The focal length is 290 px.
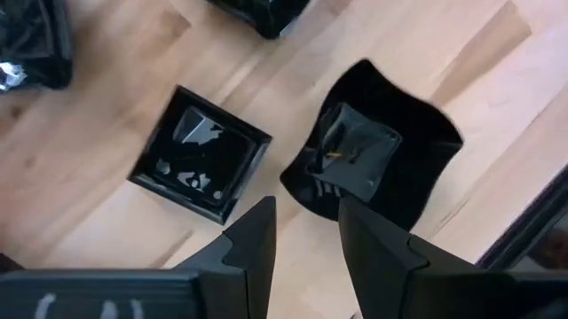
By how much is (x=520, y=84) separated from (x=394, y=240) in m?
0.235

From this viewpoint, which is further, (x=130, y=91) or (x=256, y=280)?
(x=130, y=91)

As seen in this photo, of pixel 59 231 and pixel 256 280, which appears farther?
pixel 59 231

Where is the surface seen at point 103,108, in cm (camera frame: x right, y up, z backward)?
(-11.2, 3.3, -17.4)

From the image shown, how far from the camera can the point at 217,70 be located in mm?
183

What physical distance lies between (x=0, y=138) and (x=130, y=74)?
0.269 ft

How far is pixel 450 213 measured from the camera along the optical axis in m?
0.231

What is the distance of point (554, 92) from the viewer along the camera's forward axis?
232mm

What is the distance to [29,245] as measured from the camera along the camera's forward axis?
17.7 cm

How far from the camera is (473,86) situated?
218 mm

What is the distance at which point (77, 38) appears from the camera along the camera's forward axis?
6.53 inches

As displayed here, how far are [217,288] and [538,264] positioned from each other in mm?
328

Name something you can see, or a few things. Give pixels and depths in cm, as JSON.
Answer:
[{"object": "shiny square black dish", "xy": [200, 164], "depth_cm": 17.9}, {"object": "wavy-edged dish", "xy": [377, 159], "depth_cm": 18.2}]

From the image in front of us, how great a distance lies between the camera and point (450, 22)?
0.207 m

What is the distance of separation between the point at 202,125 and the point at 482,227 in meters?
0.238

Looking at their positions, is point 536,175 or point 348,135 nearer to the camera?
point 348,135

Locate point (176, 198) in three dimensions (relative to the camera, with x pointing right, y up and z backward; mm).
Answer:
(-69, -23, -181)

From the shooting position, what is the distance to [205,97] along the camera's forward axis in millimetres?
184
